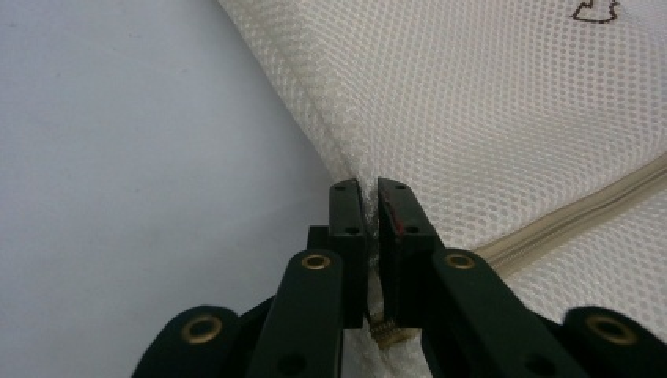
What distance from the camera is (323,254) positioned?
0.072 meters

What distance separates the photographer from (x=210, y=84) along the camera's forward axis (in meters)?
0.155

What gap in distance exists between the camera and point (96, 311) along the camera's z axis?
11.0 cm

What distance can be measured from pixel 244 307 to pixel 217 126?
2.99 inches

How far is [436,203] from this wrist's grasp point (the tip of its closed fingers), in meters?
0.034

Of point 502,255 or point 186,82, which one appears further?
point 186,82

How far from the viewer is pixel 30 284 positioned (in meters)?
0.110

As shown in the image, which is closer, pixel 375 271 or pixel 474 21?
pixel 375 271

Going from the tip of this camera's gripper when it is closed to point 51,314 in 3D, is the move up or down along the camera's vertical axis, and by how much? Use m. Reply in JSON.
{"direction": "down", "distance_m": 0.032}

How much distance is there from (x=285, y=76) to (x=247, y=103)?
0.031 metres

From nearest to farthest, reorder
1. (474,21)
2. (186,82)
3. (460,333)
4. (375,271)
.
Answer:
(460,333)
(375,271)
(186,82)
(474,21)

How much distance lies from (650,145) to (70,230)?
0.257m

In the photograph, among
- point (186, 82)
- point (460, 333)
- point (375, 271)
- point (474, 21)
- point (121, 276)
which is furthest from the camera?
point (474, 21)

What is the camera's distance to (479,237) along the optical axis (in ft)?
0.397

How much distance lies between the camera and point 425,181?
0.138m

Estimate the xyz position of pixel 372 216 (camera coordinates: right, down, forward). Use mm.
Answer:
(11, 8, 100)

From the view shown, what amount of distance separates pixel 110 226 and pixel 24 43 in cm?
10.0

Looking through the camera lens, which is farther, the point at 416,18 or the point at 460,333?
the point at 416,18

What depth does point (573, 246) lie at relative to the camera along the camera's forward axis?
134 millimetres

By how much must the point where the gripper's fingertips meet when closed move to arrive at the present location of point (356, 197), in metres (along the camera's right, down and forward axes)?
(-0.003, -0.005, -0.020)

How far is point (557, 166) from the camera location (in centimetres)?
15.4

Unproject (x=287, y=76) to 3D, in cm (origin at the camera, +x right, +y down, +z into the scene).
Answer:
(-1.8, -4.3, 13.0)

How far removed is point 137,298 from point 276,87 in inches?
3.56

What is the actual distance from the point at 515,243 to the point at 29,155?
18.6 cm

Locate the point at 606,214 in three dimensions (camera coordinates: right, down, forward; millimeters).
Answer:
(120, 11, 149)

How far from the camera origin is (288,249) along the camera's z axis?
0.417 ft

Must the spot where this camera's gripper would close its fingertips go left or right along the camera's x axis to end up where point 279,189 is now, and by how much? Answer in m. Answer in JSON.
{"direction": "left", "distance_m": 0.031}
